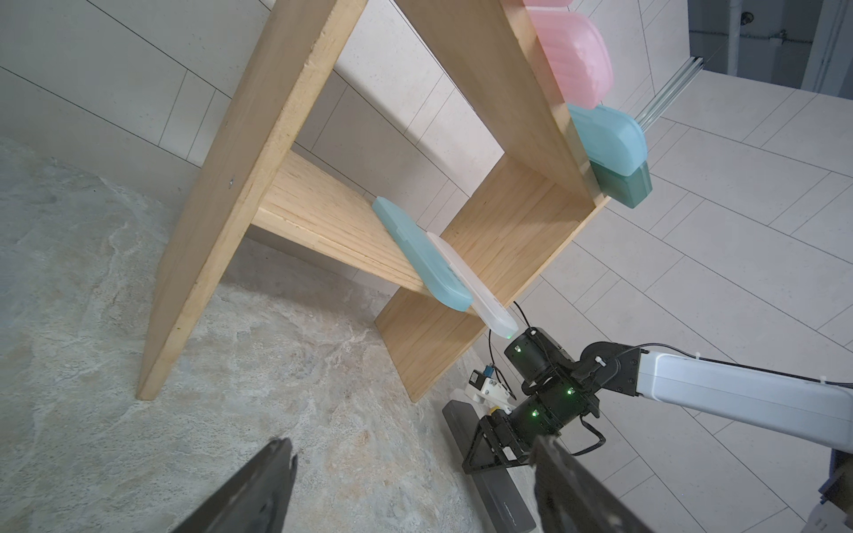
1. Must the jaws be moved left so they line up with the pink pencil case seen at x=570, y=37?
no
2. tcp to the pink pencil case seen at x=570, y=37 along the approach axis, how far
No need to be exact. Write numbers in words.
nineteen centimetres
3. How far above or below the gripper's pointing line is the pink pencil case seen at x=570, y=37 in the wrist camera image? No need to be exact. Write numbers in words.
up by thirteen centimetres
